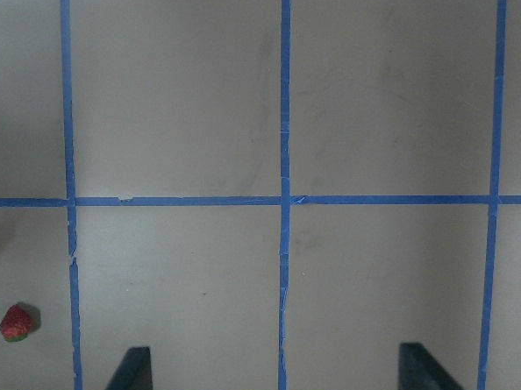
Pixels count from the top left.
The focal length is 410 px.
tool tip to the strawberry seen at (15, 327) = 39.8 centimetres
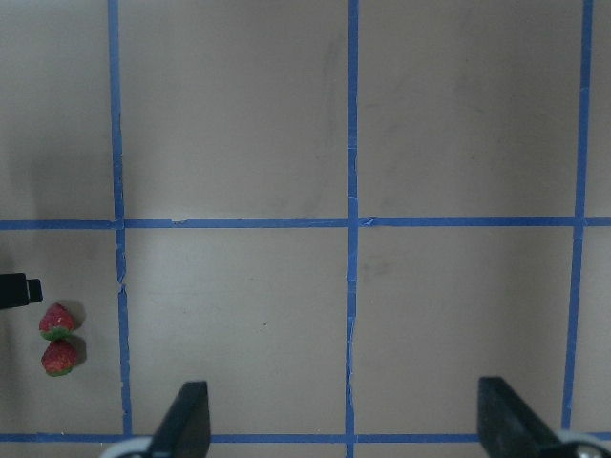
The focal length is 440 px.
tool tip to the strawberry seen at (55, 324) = 39.4 centimetres
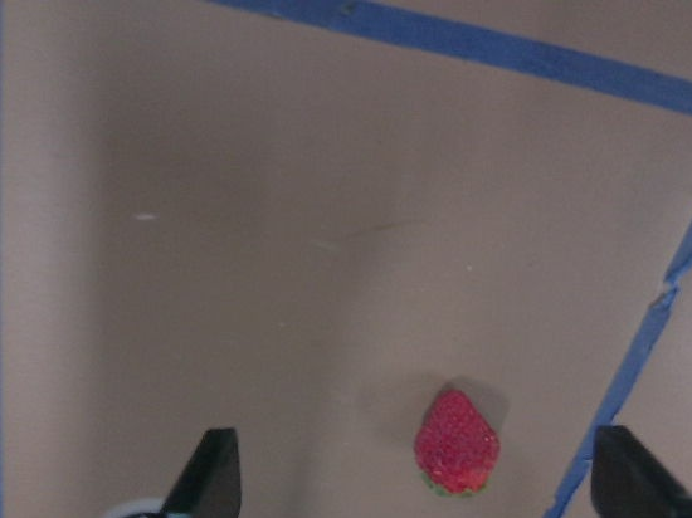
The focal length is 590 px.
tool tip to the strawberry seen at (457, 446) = 5.8 centimetres
